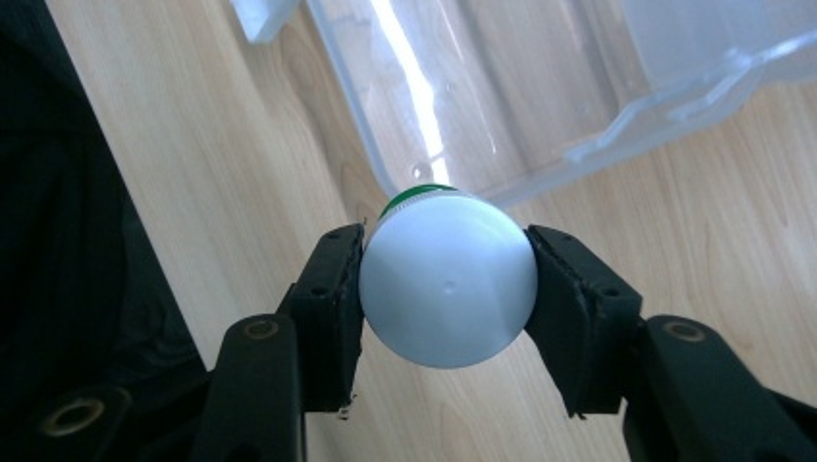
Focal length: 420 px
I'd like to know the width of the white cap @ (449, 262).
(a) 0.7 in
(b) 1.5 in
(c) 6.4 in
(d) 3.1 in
(b)

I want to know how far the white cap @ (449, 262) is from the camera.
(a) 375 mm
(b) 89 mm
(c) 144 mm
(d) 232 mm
(b)

